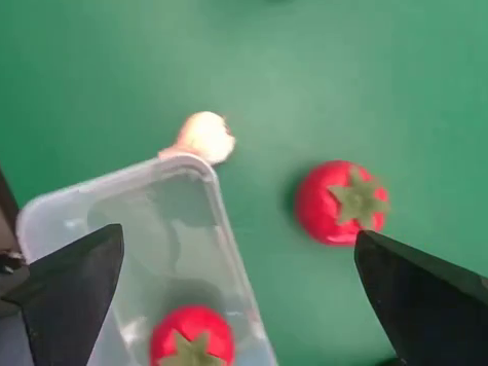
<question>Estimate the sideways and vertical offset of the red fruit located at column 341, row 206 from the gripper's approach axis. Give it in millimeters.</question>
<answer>The alignment correction needed for the red fruit located at column 341, row 206 in gripper coordinates is 82 millimetres to the right and 43 millimetres down.</answer>
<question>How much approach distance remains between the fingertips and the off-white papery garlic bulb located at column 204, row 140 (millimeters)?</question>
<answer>Looks like 163 millimetres.</answer>
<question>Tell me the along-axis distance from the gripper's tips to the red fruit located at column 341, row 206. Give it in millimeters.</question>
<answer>121 millimetres from the fingertips.</answer>
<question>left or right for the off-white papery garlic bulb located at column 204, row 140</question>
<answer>It's left for the off-white papery garlic bulb located at column 204, row 140.</answer>
